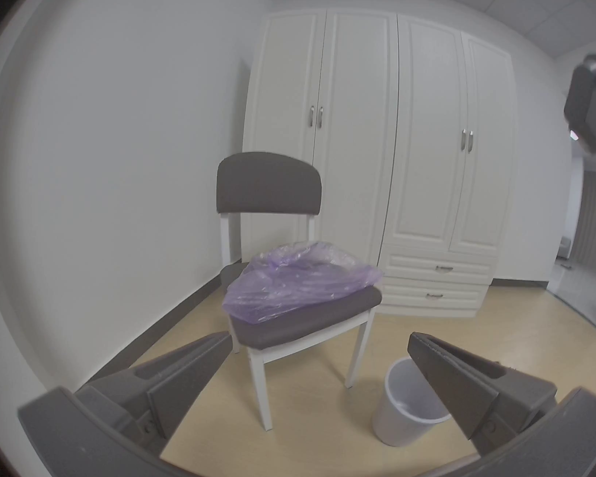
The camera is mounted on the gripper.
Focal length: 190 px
the surface at [298, 366] / the surface at [207, 400] distance: 15.0 inches.
d(the surface at [224, 222], the surface at [437, 311]): 50.0 inches.
camera range to the surface at [298, 366]: 27.4 inches.
distance from camera to the surface at [476, 304]: 34.0 inches.
